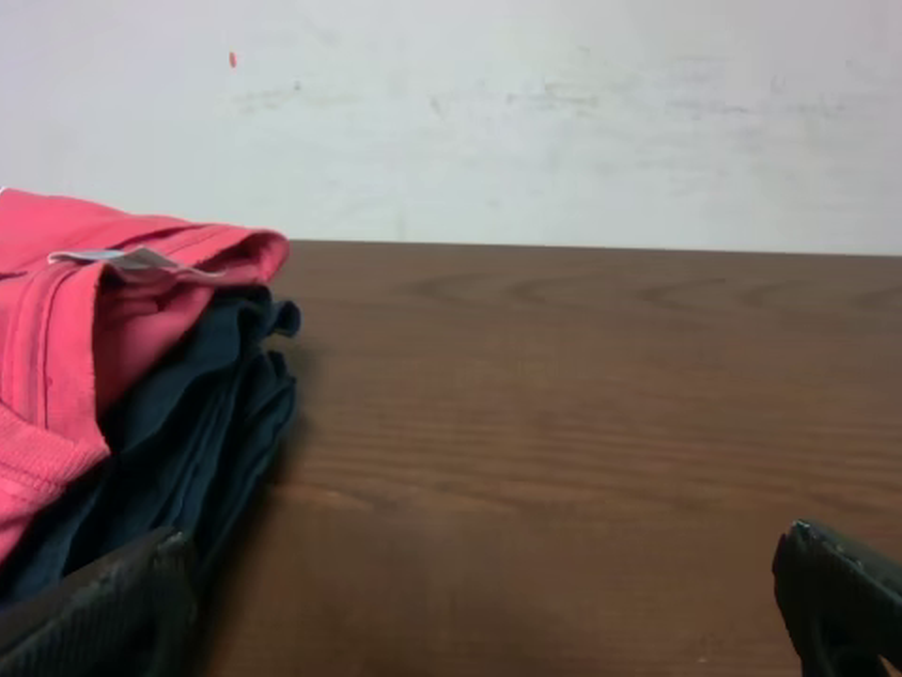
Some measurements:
<question>How far sideways must you move the gripper to be aligned with the cloth located at 23,335? Tell me briefly.</question>
<answer>152 millimetres to the left, approximately.</answer>
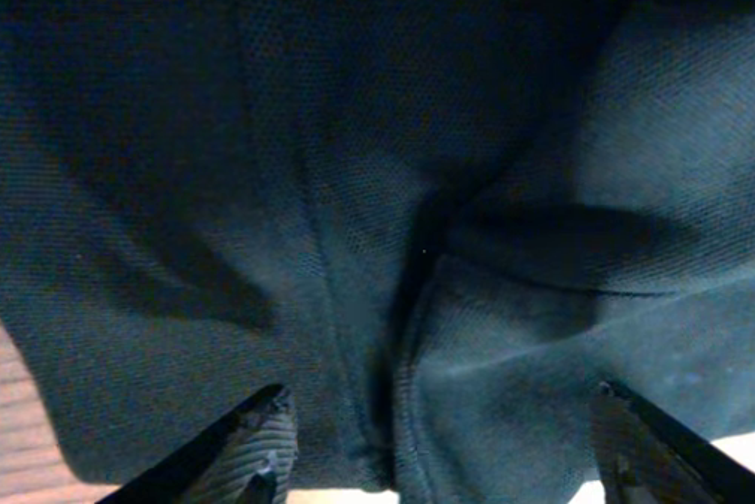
<question>How far sideways must you move the gripper to be aligned with the cloth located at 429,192? Tell me briefly.</question>
<answer>2 millimetres to the left, approximately.</answer>
